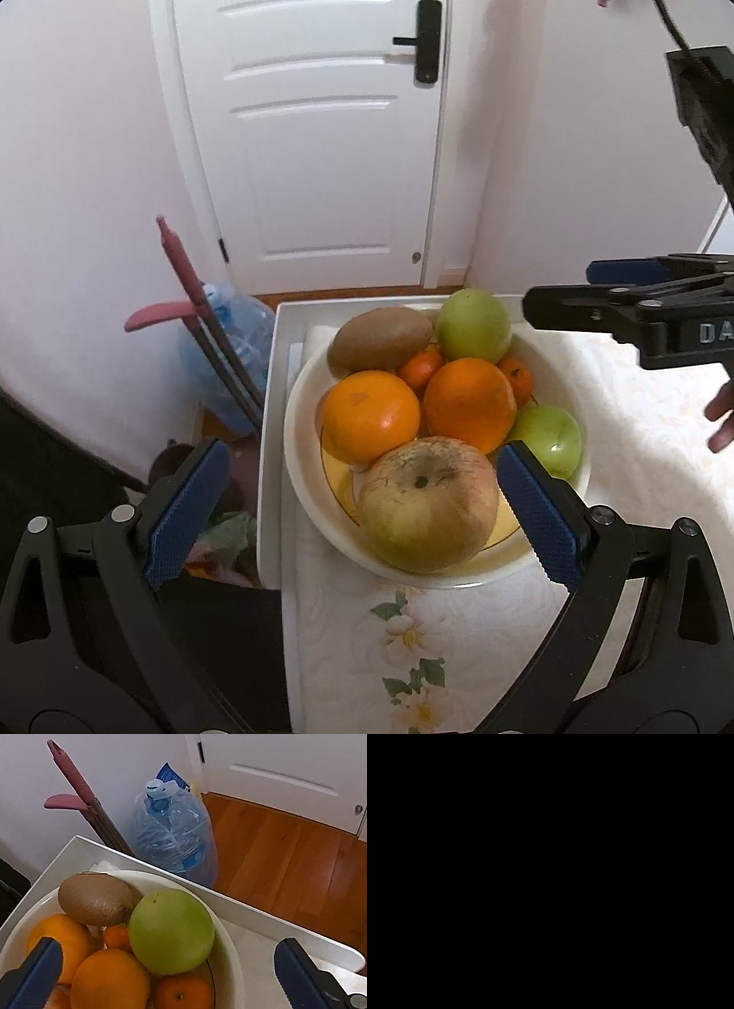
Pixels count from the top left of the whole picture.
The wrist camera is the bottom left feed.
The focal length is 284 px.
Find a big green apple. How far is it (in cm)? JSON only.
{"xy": [172, 931], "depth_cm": 15.8}
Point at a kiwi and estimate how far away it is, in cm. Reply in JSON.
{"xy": [98, 897], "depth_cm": 18.7}
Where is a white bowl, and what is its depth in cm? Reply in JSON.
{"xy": [230, 993], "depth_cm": 16.2}
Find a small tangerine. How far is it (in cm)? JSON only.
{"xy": [182, 993], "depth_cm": 16.4}
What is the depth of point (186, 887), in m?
0.210
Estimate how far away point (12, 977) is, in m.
0.080
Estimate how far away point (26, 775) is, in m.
0.637
